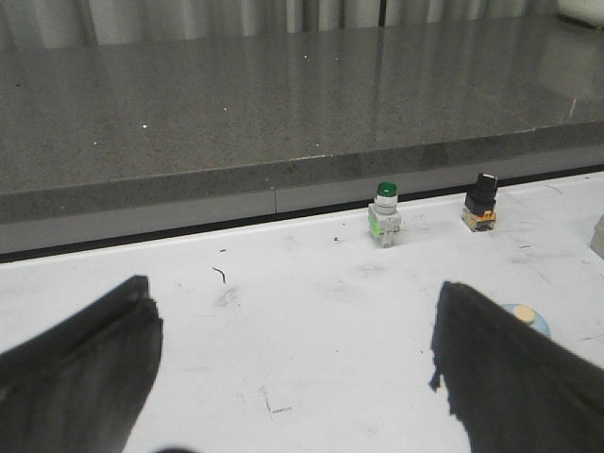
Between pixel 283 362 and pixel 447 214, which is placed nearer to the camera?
pixel 283 362

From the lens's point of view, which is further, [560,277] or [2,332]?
[560,277]

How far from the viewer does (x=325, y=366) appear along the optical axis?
44.1 centimetres

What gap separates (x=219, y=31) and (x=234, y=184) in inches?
26.34

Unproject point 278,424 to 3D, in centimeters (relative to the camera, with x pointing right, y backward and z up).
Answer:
(-2.0, -39.5, -18.5)

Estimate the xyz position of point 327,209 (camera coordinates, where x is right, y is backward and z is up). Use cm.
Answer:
(3.4, -65.5, -0.6)

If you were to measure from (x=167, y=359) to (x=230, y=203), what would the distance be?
224 millimetres

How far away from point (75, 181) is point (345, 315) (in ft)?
1.15

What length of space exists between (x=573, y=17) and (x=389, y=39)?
47.3 cm

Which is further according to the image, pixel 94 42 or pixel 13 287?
pixel 94 42

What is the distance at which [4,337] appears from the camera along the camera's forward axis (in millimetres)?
477

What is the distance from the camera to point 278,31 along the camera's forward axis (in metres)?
1.14

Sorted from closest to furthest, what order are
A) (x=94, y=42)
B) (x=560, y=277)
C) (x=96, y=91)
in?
1. (x=560, y=277)
2. (x=96, y=91)
3. (x=94, y=42)

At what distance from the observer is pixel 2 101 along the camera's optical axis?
2.514 ft

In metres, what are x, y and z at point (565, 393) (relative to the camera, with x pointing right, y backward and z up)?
(0.039, -0.069, -0.028)

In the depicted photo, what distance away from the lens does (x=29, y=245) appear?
22.76 inches

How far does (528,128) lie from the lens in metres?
0.65

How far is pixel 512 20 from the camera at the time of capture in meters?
1.19

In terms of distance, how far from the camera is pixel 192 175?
56.7cm

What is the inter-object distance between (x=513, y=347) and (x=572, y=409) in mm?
15

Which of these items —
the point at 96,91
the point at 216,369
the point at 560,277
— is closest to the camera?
the point at 216,369

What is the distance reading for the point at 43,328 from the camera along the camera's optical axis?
0.49 metres

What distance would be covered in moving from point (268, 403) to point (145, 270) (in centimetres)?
23.8
